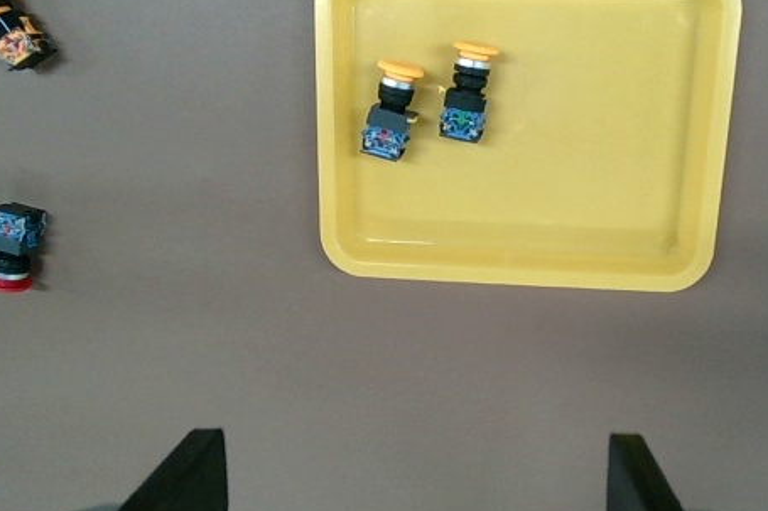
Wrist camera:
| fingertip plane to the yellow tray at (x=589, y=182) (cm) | 40.8 |
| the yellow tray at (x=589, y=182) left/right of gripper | right |
